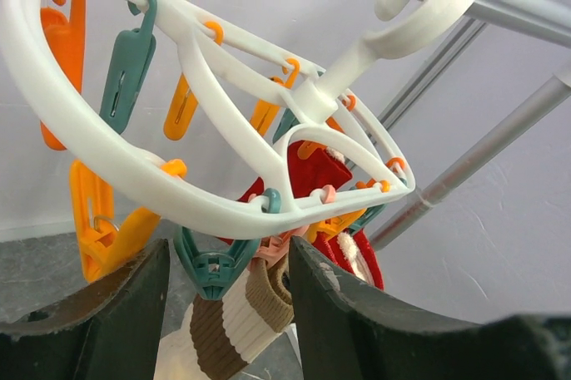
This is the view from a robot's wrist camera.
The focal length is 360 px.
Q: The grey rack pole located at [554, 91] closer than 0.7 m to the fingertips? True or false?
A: true
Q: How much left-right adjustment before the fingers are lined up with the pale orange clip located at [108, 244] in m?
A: left by 0.044 m
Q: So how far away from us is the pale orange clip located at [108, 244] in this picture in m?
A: 0.133 m
